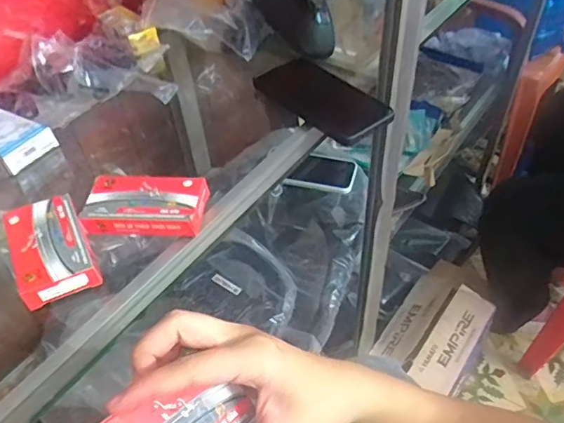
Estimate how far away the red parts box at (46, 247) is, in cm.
40.9
